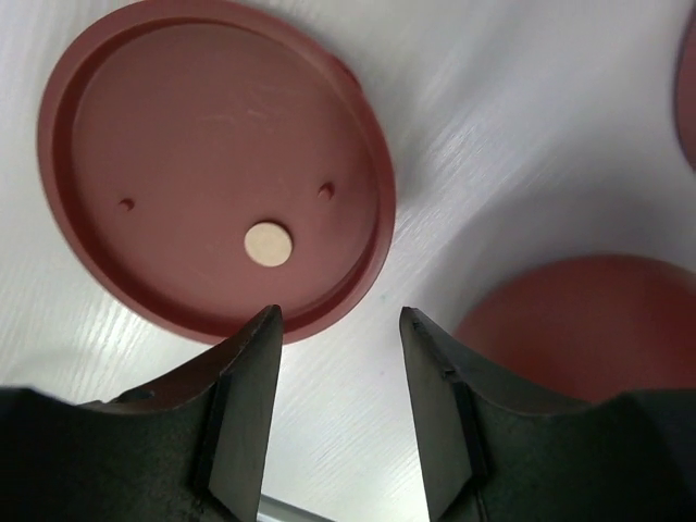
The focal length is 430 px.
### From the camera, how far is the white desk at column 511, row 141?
17 centimetres

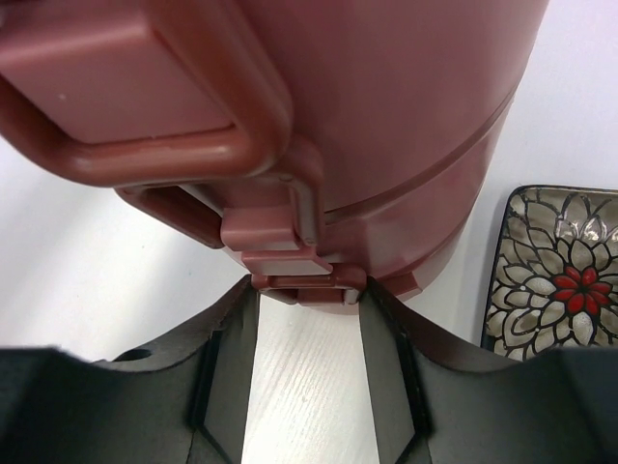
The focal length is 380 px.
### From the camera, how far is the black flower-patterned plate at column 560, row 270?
22 centimetres

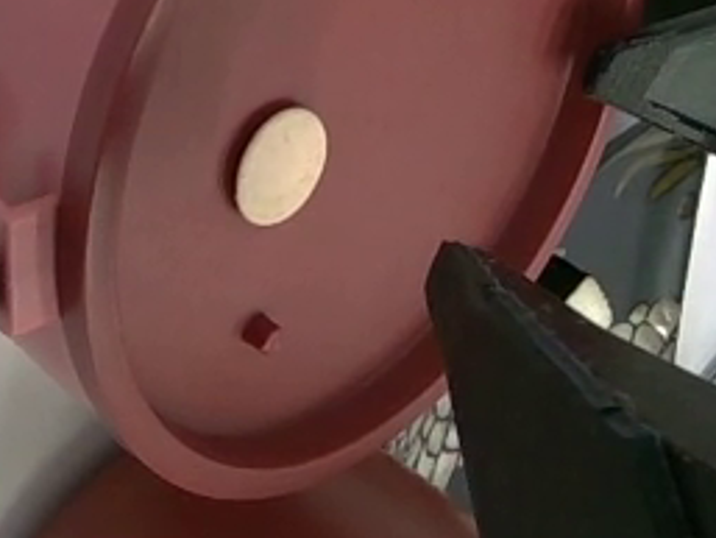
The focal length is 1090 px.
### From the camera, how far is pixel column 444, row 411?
40 centimetres

